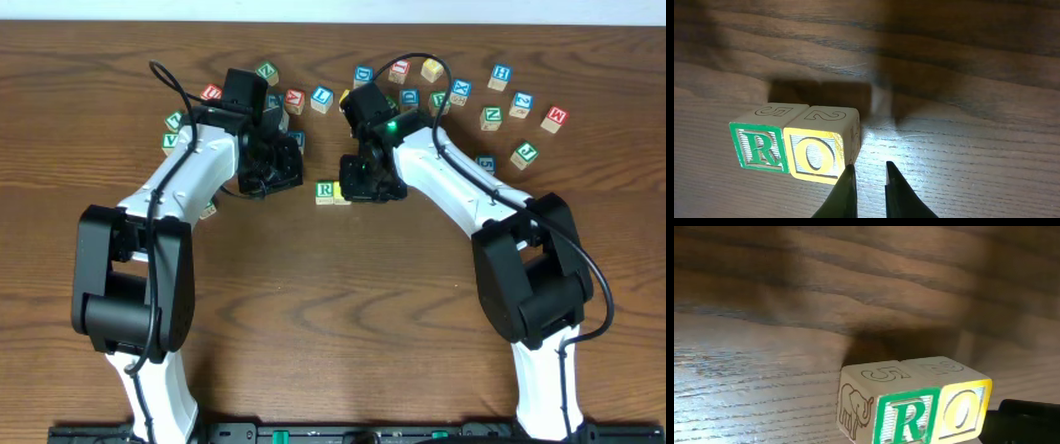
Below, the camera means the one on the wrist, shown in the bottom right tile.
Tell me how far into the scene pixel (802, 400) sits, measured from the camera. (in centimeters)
14.1 centimeters.
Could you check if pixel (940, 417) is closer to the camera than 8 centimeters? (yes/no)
No.
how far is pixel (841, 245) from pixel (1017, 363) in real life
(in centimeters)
13.8 centimeters.
